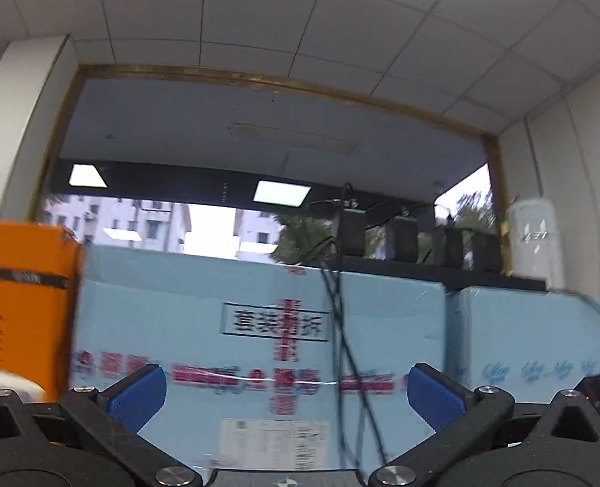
(1) Is there a pale blue box in this image?
Solution: yep
